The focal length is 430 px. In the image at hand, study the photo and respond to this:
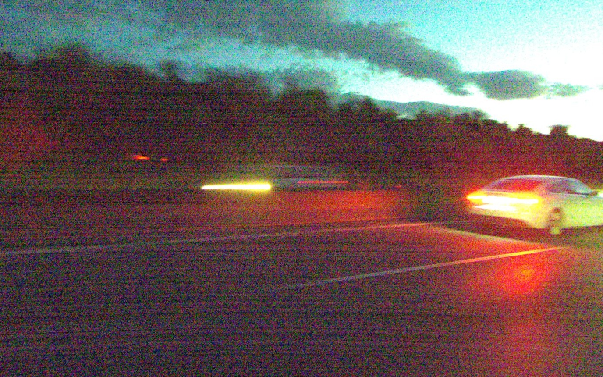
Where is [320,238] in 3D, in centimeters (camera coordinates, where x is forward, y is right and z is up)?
(909, 37, -99)

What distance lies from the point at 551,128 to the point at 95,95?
2798 inches

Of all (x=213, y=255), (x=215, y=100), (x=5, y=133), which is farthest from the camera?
(x=215, y=100)

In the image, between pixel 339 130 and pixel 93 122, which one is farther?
pixel 339 130

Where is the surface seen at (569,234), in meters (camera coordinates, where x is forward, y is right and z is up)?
(11.04, 6.53, -1.06)

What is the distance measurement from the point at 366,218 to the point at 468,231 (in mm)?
4086

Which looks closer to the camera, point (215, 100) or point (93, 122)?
point (93, 122)

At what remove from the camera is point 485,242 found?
29.4 feet

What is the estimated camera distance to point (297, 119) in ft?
147

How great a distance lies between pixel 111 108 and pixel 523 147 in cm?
5610

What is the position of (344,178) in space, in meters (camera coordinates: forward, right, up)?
(22.90, 2.25, 0.54)

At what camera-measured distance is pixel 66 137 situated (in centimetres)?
3123

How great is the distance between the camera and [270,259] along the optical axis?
6.92 m

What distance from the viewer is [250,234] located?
9.20 meters

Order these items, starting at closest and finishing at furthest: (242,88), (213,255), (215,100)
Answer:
1. (213,255)
2. (215,100)
3. (242,88)

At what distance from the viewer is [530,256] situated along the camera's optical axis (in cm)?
790

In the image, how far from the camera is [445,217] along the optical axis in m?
8.69

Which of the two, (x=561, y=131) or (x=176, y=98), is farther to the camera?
(x=561, y=131)

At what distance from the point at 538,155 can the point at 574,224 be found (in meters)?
60.1

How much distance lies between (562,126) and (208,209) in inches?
3060

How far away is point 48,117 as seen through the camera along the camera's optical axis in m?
29.6

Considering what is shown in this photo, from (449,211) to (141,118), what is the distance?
32497mm

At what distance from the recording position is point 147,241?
8172 mm
